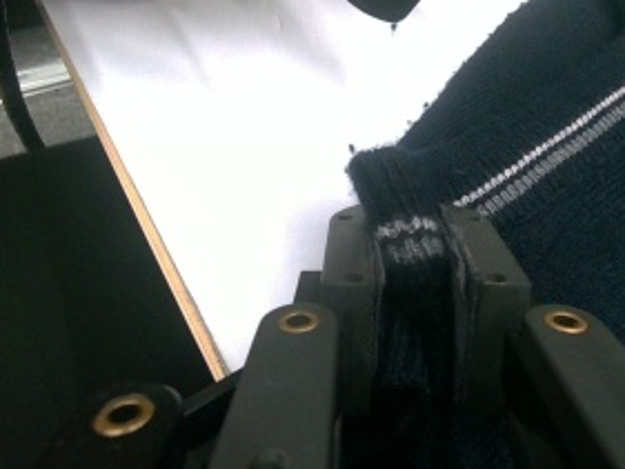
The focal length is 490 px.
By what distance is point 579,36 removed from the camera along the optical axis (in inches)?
6.25

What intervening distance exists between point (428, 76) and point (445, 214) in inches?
3.30

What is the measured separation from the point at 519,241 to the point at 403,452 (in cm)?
4.7

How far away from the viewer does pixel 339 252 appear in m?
0.086

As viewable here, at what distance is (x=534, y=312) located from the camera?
70mm

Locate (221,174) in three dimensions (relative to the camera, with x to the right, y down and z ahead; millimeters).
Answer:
(-25, -17, 141)

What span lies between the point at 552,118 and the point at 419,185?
46 millimetres

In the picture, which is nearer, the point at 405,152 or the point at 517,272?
the point at 517,272

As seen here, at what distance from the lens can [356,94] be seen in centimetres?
15.5

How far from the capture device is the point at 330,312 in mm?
73

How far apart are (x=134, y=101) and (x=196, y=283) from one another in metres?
0.067

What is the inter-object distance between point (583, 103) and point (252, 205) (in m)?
0.093

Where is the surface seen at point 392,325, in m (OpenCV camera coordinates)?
(0.015, 0.016, 0.086)

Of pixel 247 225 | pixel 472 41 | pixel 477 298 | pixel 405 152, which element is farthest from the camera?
pixel 472 41

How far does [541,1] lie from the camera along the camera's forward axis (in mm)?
172

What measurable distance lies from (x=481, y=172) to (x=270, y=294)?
0.059 m

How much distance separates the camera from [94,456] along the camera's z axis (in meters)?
0.055

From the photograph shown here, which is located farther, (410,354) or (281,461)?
(410,354)

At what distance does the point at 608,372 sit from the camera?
5.7 cm

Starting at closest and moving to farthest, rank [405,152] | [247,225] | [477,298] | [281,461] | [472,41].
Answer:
[281,461], [477,298], [405,152], [247,225], [472,41]

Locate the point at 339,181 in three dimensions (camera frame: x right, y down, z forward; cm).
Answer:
(0.8, -1.5, 13.9)

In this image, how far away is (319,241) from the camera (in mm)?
130

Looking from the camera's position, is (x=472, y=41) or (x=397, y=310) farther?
(x=472, y=41)
